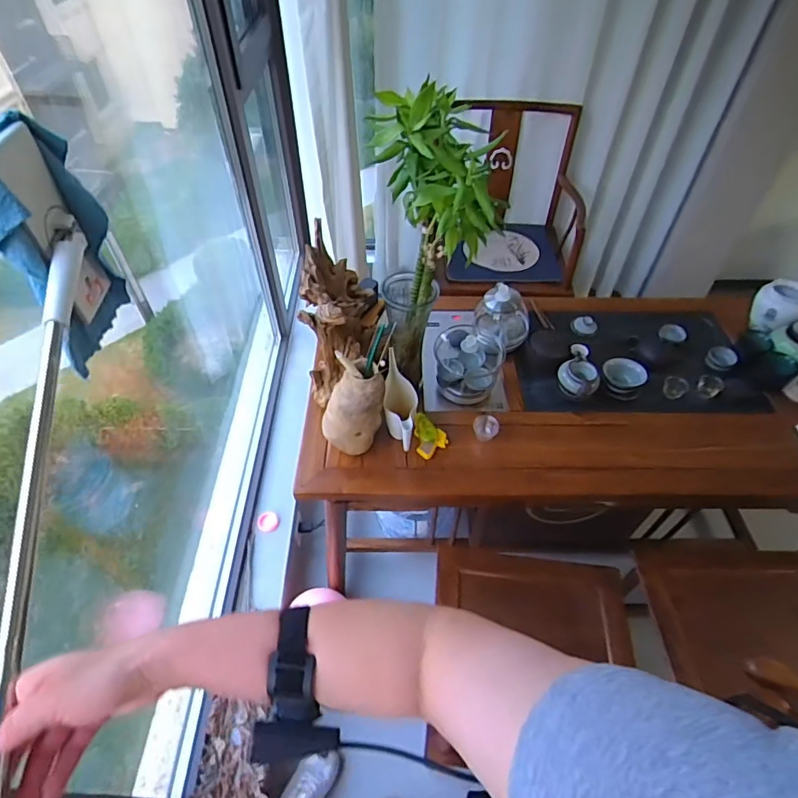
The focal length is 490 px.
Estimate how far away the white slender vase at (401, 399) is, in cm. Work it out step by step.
Edges: (390, 346), (407, 452)
Physical size ≈ 23.2 cm
Size in the image = sqrt((407 - 390)^2 + (452 - 346)^2) = 107 px
Depth = focal length * physical size / size in the image = 490 * 23.2 / 107 = 106.2 cm
